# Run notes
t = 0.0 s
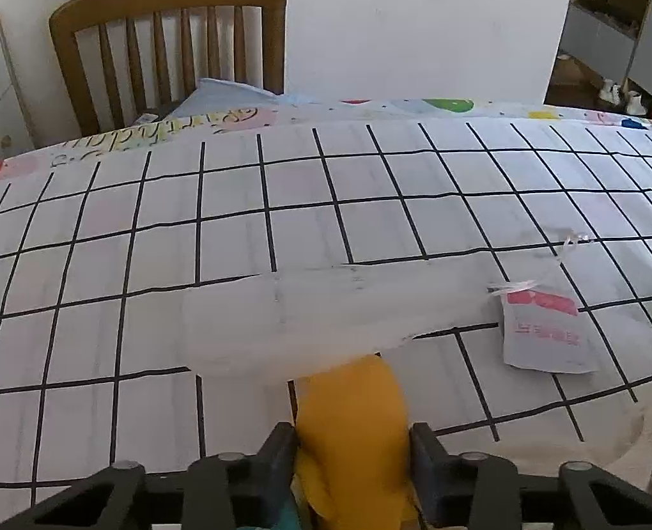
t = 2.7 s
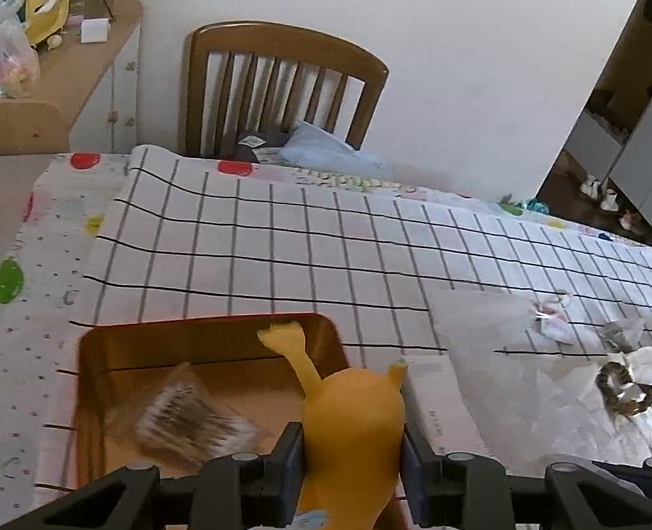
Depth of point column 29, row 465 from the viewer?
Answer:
It's about 26.8 cm away.
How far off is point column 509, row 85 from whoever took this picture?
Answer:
Estimated at 124.8 cm.
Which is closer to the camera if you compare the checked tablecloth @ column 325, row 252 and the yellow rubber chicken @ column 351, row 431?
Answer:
That's the yellow rubber chicken.
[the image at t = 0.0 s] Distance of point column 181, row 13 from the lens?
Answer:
It's about 77.3 cm away.
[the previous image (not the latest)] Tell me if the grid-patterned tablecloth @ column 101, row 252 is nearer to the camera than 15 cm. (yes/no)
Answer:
no
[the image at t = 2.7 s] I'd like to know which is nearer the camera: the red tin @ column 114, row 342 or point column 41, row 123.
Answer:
That would be the red tin @ column 114, row 342.
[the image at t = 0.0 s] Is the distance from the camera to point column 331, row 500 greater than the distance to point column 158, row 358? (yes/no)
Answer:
no
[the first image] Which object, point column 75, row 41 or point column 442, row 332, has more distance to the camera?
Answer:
That's point column 75, row 41.
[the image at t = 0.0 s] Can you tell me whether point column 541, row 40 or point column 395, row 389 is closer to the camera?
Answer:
Point column 395, row 389, by the look of it.
